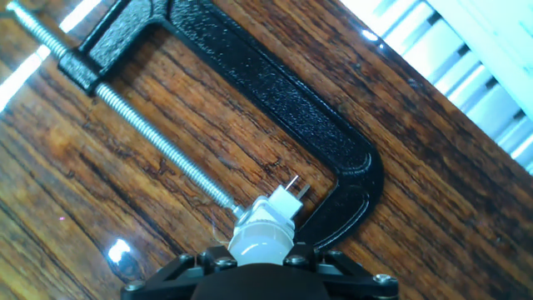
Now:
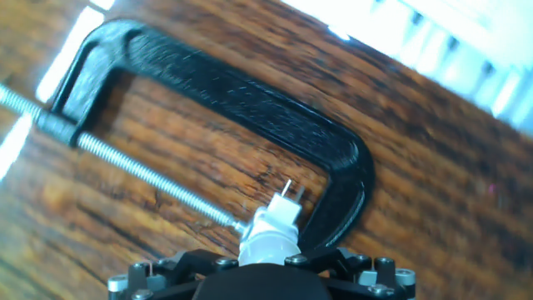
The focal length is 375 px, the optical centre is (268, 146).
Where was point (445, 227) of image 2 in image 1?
[438, 256]
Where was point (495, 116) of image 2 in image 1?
[513, 159]
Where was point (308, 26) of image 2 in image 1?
[354, 28]
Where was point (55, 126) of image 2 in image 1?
[78, 68]
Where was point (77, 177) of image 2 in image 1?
[86, 126]
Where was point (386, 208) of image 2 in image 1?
[384, 224]
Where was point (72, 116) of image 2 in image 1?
[97, 61]
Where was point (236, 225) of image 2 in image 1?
[235, 209]
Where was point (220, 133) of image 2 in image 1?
[238, 114]
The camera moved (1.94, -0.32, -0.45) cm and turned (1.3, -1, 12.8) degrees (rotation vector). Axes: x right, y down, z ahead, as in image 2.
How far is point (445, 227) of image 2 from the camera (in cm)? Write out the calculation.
Match in image 1: (438, 256)
Lens distortion: small
Without the rotation = (438, 256) rotated by (-1.3, 1, -12.8) degrees = (468, 224)
Disparity in x = 468 − 445 = 23 px
Pixels from centre = 468 − 268 = 200 px
Depth = (focal length × move right − pixels from centre × move ahead) ÷ disparity = (375 × 1.94 − 200 × (-0.45)) ÷ 23 = (727.5 − (-90)) ÷ 23 = 817.5 ÷ 23 = 35.5 cm
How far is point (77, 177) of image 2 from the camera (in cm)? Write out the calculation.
Match in image 1: (86, 126)
Lens distortion: small
Without the rotation = (86, 126) rotated by (-1.3, 1, -12.8) degrees = (95, 174)
Disparity in x = 95 − 77 = 18 px
Pixels from centre = 95 − 268 = -173 px
Depth = (focal length × move right − pixels from centre × move ahead) ÷ disparity = (375 × 1.94 − (-173) × (-0.45)) ÷ 18 = (727.5 − 77.85) ÷ 18 = 649.65 ÷ 18 = 36.1 cm
